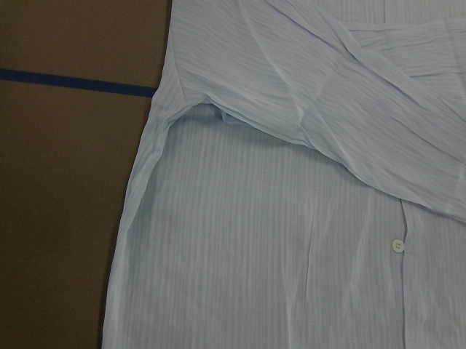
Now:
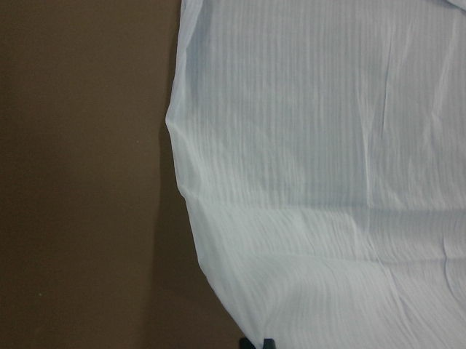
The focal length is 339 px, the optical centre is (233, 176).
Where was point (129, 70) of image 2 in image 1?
[72, 244]
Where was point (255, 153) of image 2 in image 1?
[185, 324]
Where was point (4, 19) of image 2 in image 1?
out of view
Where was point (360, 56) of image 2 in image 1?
[285, 231]
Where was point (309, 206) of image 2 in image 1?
out of view
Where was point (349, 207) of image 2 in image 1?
out of view
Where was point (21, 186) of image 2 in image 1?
out of view
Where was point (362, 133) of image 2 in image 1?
[286, 303]
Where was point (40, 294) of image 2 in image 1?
out of view
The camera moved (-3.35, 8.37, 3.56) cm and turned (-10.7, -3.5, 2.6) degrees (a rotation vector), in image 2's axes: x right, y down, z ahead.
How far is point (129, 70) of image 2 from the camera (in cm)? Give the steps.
In image 1: (72, 244)
Lens distortion: small
With the camera's turn undone = (72, 244) rotated by (10.7, 3.5, -2.6) degrees = (101, 185)
Disparity in y = 185 - 70 = 115 px
Pixels from centre = 185 - 176 = 9 px
Depth = (focal length * move down - pixels from centre * move ahead) / disparity = (339 * 8.37 - 9 * 3.56) / 115 = (2837.43 - 32.04) / 115 = 2805.39 / 115 = 24.4 cm
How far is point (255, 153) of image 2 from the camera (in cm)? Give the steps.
In image 1: (185, 324)
Lens distortion: small
With the camera's turn undone = (185, 324) rotated by (10.7, 3.5, -2.6) degrees = (213, 254)
Disparity in y = 254 - 153 = 101 px
Pixels from centre = 254 - 176 = 78 px
Depth = (focal length * move down - pixels from centre * move ahead) / disparity = (339 * 8.37 - 78 * 3.56) / 101 = (2837.43 - 277.68) / 101 = 2559.75 / 101 = 25.3 cm
